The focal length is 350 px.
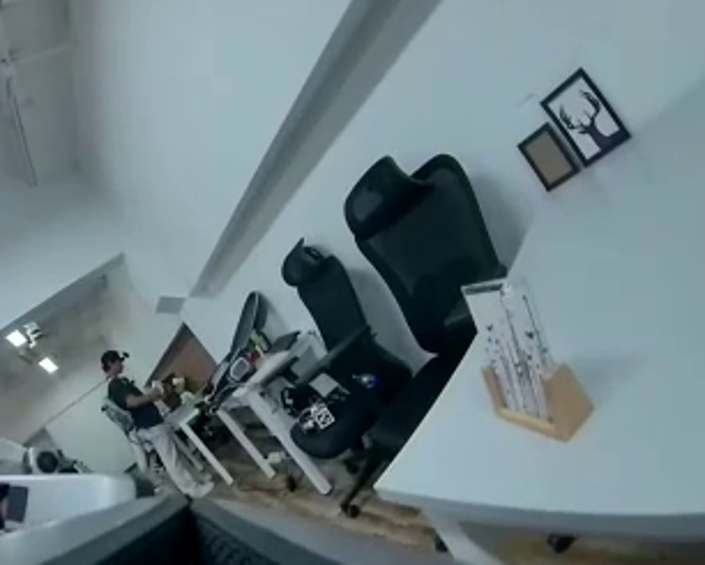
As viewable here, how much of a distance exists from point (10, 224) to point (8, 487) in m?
2.89

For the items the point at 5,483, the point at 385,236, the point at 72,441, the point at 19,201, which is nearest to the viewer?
the point at 5,483

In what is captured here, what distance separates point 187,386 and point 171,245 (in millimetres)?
1596

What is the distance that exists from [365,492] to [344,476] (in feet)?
0.70

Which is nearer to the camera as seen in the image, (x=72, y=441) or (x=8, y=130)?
(x=8, y=130)

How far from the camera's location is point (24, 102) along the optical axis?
142.4cm

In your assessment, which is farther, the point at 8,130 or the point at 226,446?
the point at 226,446

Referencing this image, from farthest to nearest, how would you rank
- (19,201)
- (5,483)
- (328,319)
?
(19,201) > (328,319) > (5,483)

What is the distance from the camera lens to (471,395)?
1.462ft

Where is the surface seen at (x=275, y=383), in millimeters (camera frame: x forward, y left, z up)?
(1724, 375, -521)

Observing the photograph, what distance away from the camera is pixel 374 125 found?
119.3 cm

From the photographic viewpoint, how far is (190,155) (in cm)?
152.8

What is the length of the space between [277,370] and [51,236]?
2008 millimetres

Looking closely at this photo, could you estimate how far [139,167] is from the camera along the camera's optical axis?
179.1 cm

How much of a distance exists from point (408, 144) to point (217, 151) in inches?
31.55

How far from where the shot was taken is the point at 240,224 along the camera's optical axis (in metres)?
1.78

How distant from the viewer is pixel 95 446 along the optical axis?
3358 millimetres

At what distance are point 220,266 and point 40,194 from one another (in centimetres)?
165.2

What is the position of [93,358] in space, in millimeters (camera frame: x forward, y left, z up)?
(3846, 3548, -1029)

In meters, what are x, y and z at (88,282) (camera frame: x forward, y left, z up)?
(2.140, 1.969, 0.055)

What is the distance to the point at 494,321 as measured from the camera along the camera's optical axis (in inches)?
13.56

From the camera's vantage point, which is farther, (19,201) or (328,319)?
(19,201)

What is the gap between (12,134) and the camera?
154.5 cm
